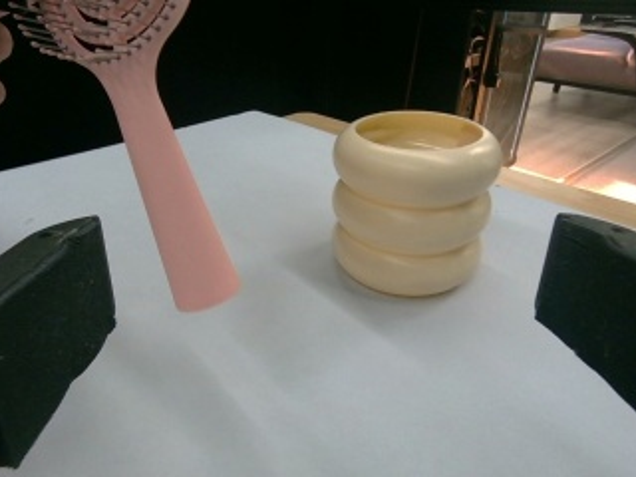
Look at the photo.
Input: How distant is the surface at (46,305) from the surface at (416,434) (millimeters)? Tell me briefly.
Output: Close to 183 mm.
Input: How much distance lies between the surface at (183,62) and the surface at (30,330), point to point (millimeters)? Tell me briefly.
Output: Best guess: 946 mm.
Input: What's the depth to the surface at (416,434) (millimeters)? Tell me briefly.
Output: The depth is 204 mm.
Input: Is the distance from the camera to the surface at (553,217) greater than the distance to the surface at (183,62)? Answer yes or no.
Output: No.
Input: camera to the surface at (414,408) longer than camera to the surface at (30,330)? Answer yes or no.
Output: Yes.
Input: Farther one, the surface at (46,305) or the surface at (118,233)? Tell me briefly.
Output: Probably the surface at (118,233).
Input: Using depth, how far is the surface at (553,217) from the surface at (414,408) (millimeters)? Tell me briefly.
Output: Straight line: 247 mm.
